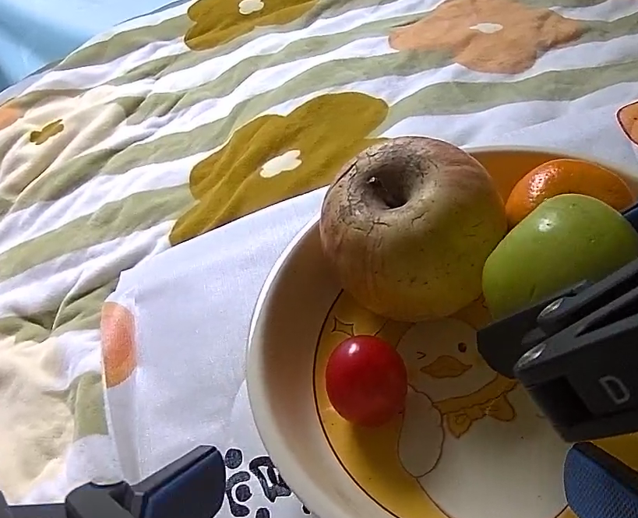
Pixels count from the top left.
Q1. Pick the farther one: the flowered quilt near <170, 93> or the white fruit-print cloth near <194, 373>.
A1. flowered quilt

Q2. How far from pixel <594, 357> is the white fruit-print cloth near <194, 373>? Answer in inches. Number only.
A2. 7.7

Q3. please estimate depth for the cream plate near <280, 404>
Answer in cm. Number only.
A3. 19.8

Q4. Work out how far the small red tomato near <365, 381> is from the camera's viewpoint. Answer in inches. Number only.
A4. 7.6

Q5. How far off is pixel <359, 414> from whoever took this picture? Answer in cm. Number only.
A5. 19.6

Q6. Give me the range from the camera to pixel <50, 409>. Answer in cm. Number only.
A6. 49.9

